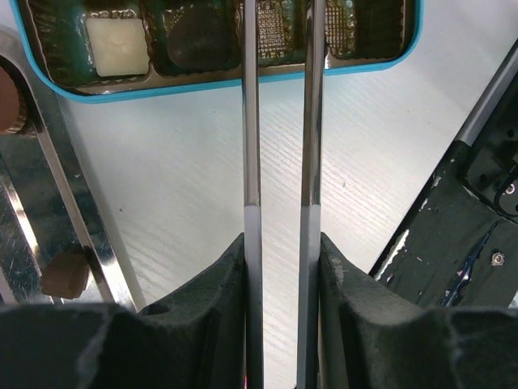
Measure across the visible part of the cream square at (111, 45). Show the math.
Actual size ≈ 2.9 cm
Opposite edges: (91, 47), (146, 44)
Size in the image = sqrt((146 - 91)^2 + (47 - 44)^2) = 55 px
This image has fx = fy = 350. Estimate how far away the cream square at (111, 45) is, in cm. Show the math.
Distance from the camera = focal length * actual size / size in the image = 350 * 2.9 / 55 = 18.5 cm
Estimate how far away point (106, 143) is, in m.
0.204
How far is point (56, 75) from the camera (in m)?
0.165
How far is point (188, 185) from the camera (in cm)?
21.7
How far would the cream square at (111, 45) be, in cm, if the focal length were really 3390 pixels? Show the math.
Distance from the camera = focal length * actual size / size in the image = 3390 * 2.9 / 55 = 178.7 cm
